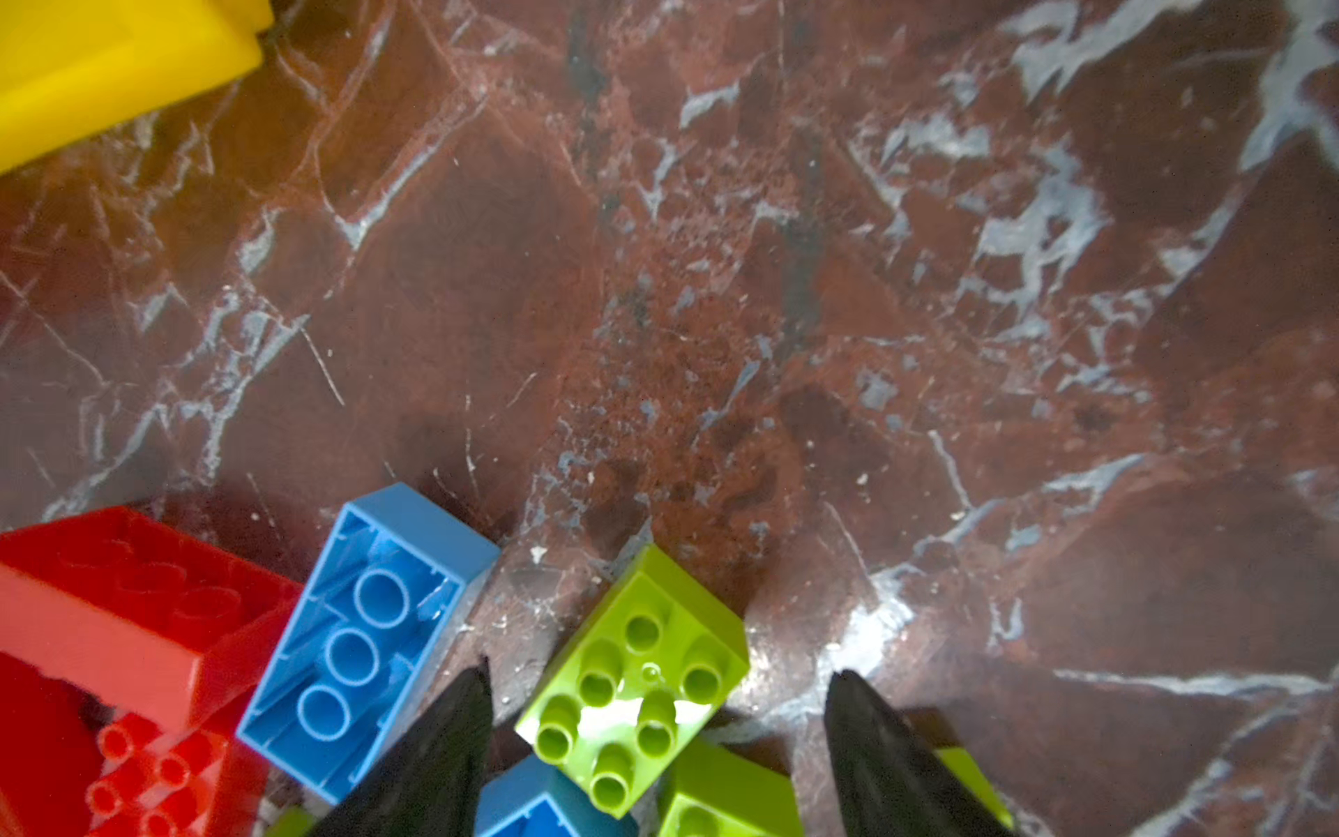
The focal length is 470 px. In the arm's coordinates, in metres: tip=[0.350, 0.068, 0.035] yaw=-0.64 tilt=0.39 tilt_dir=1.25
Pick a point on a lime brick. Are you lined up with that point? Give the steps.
Lime brick: at (638, 652)
Spot straight below the gripper: (659, 671)
Offset right in the picture ≈ -0.004 m
Offset up in the picture ≈ 0.006 m
Picture right, in the arm's axes = (cos(yaw), sin(yaw)) = (cos(-0.64), sin(-0.64)) = (0.802, -0.597)
Picture up, in the arm's axes = (-sin(yaw), cos(yaw)) = (0.597, 0.802)
Move = offset right · picture right + offset up · picture up = -0.004 · (0.802, -0.597) + 0.006 · (0.597, 0.802) = (0.000, 0.007) m
Goal = tip + move = (0.350, 0.068) + (0.000, 0.007) = (0.350, 0.075) m
Distance to move = √(0.000² + 0.007²) = 0.007 m
Lined up (within 0.02 m)? 0.007 < 0.02, so yes
